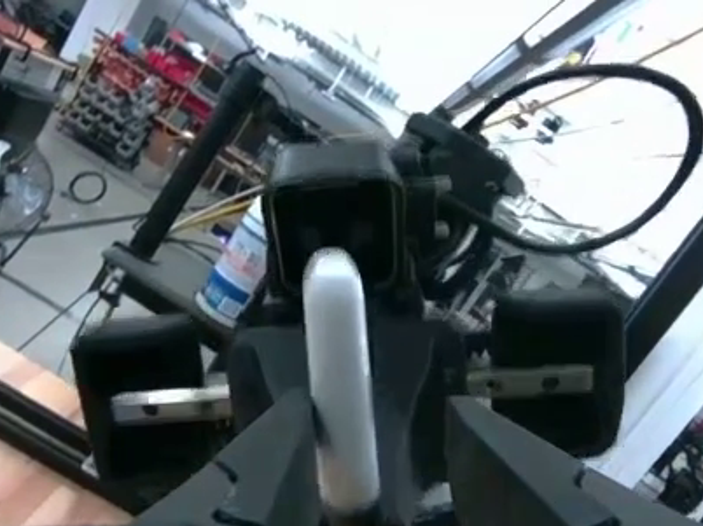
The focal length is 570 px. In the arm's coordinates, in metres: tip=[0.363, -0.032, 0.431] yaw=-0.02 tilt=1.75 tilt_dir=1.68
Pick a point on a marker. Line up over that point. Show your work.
Marker: at (340, 385)
Where the gripper would land: (353, 465)
Error right in the picture: about -0.011 m
Error up in the picture: about 0.002 m
Picture right, in the arm's axes = (cos(yaw), sin(yaw)) = (cos(-0.02), sin(-0.02)) = (1.000, -0.020)
Picture up, in the arm's axes = (-sin(yaw), cos(yaw)) = (0.020, 1.000)
Move = error right * picture right + error up * picture up = -0.011 * (1.000, -0.020) + 0.002 * (0.020, 1.000) = (-0.011, 0.002) m
Target = tip + move = (0.363, -0.032) + (-0.011, 0.002) = (0.352, -0.030) m
Length of the move = sqrt((-0.011)^2 + 0.002^2) = 0.011 m
Lined up already (within 0.02 m)? 0.011 < 0.02, so yes
